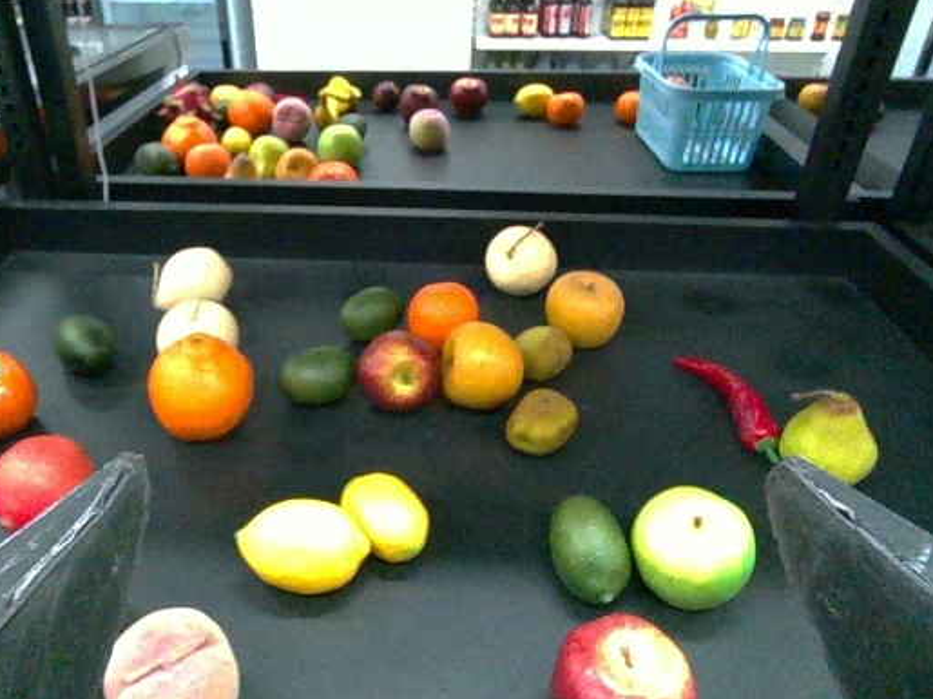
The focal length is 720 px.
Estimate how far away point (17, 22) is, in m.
1.011
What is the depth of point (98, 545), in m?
0.085
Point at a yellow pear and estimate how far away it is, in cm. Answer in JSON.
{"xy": [828, 437], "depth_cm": 61.1}
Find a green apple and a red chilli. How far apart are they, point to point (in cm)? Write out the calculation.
Green apple: pixel (692, 545), depth ≈ 50.3 cm
Red chilli: pixel (749, 410), depth ≈ 69.0 cm
Offset across the image ≈ 15.0 cm
Depth offset = 69.0 − 50.3 = 18.7 cm
Total distance = √(offset across the image² + depth offset²) = √(15.0² + 18.7²) = 24.0 cm
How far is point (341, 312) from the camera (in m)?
0.826
